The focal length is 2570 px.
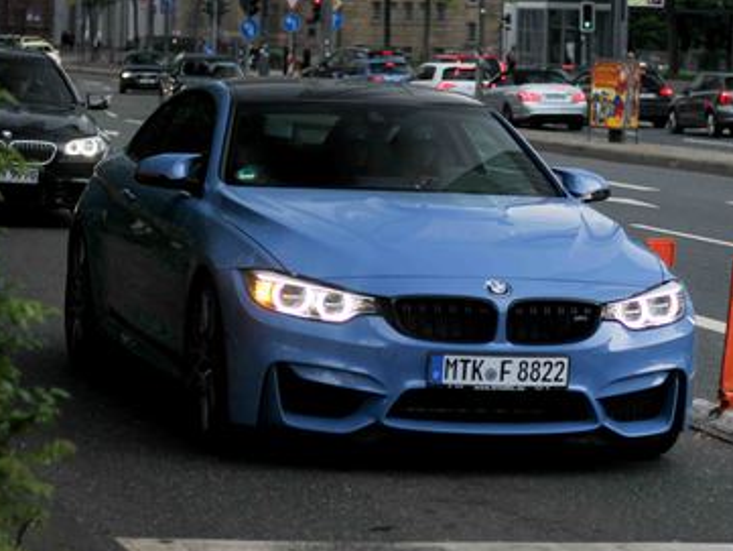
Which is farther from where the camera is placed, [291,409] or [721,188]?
[721,188]

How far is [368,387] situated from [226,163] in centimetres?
179

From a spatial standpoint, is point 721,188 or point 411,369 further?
point 721,188

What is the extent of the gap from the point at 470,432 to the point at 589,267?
2.64 ft

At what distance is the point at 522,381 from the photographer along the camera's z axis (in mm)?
9330

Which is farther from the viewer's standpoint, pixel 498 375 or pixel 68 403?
pixel 68 403

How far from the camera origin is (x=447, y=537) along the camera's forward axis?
8256 mm

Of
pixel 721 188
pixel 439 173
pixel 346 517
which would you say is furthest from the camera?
pixel 721 188

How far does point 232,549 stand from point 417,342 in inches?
61.9

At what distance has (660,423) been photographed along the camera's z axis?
9.74 metres

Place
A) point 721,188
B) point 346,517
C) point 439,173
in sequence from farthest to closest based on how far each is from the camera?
point 721,188, point 439,173, point 346,517

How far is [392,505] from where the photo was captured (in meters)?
8.84

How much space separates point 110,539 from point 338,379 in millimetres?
1439

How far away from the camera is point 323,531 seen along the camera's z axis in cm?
828

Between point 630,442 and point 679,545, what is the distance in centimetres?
152

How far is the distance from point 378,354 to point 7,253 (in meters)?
10.3

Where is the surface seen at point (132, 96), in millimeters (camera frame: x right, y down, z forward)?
(-7190, -5502, 79148)

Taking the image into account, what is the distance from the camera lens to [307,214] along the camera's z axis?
9980 millimetres

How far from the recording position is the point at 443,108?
442 inches

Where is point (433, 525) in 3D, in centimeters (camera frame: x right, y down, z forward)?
(22, 82, 847)

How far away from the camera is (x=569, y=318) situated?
945cm

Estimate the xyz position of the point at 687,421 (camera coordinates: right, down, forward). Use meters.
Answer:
(1.28, 0.59, 10.27)

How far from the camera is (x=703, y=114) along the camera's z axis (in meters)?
57.6
